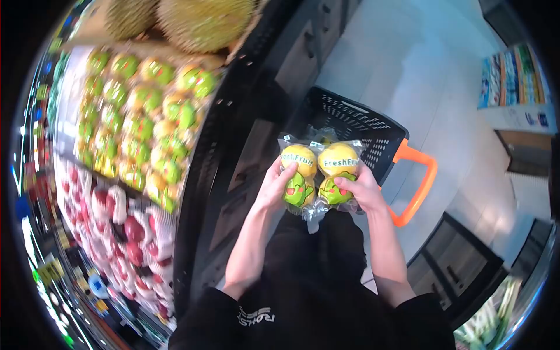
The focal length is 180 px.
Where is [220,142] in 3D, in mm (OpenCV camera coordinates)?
(-187, -99, 462)

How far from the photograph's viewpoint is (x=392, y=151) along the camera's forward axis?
62.1 cm

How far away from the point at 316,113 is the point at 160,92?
952 mm

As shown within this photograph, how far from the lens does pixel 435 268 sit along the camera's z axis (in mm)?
827

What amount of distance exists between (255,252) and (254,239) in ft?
0.097

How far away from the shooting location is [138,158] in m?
0.361

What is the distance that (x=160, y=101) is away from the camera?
0.324 meters

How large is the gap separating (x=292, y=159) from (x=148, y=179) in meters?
0.398

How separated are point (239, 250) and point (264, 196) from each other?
13.5 centimetres

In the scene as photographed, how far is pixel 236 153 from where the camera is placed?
0.570 meters

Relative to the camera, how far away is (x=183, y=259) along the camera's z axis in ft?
1.828

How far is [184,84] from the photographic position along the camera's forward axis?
312 millimetres

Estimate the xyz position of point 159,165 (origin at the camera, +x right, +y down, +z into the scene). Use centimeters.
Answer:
(-33.1, -3.4, 37.3)

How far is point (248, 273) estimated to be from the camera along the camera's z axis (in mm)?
344

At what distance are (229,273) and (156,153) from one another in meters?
0.340

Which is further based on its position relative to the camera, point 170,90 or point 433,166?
point 433,166

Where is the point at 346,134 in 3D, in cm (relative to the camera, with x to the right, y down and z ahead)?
(37.5, -28.8, 110.2)

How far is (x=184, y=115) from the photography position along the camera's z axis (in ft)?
1.071

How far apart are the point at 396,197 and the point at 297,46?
118.7 centimetres
